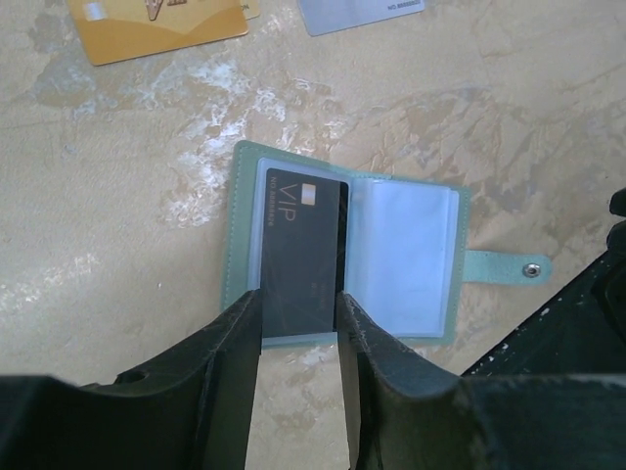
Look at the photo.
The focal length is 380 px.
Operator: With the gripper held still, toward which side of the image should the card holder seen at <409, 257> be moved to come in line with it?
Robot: left
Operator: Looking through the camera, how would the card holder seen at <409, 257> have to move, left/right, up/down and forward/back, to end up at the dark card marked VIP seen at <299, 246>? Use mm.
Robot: left 65 mm, up 7 mm, back 31 mm
